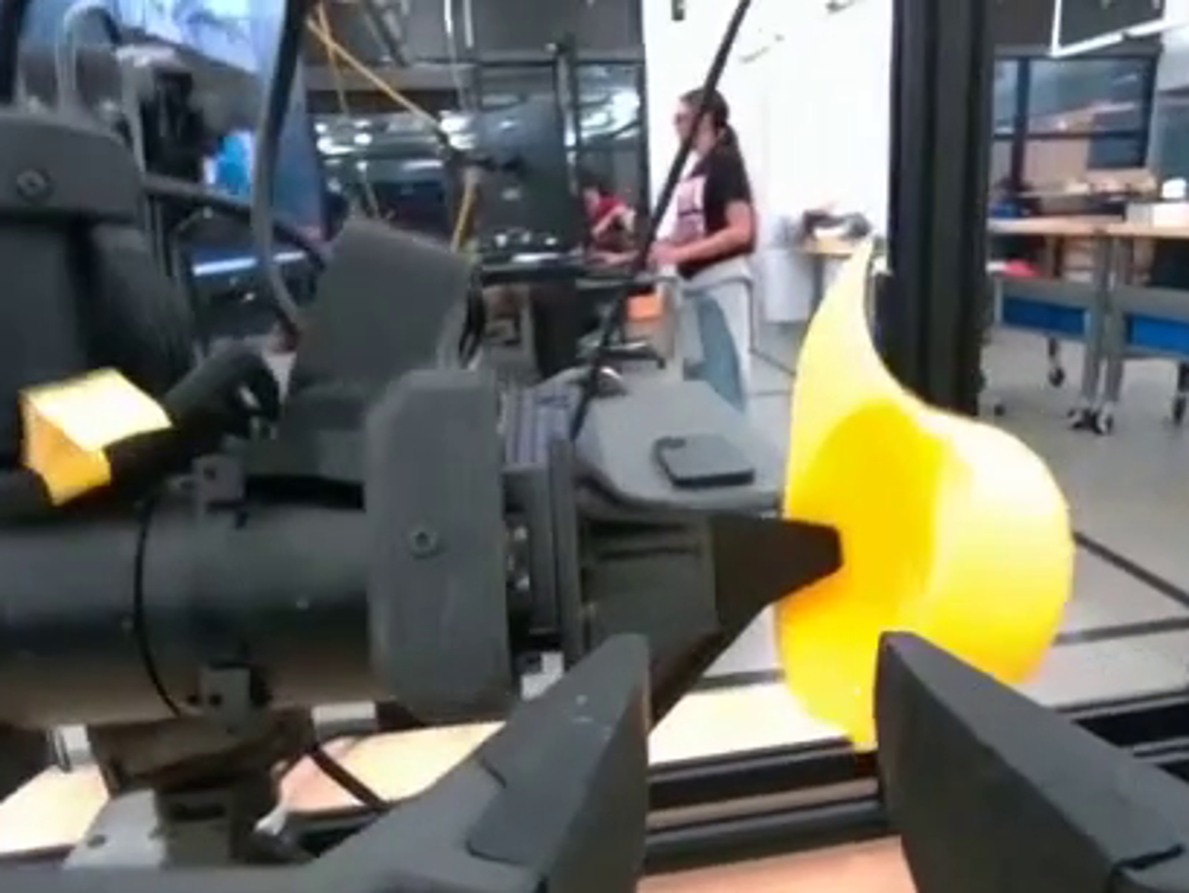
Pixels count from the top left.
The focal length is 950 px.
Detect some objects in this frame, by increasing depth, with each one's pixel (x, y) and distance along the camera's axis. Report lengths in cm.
black smartphone: [699, 461], 95.6 cm
computer monitor: [530, 202], 364.2 cm
blue storage bin: [1045, 318], 458.1 cm

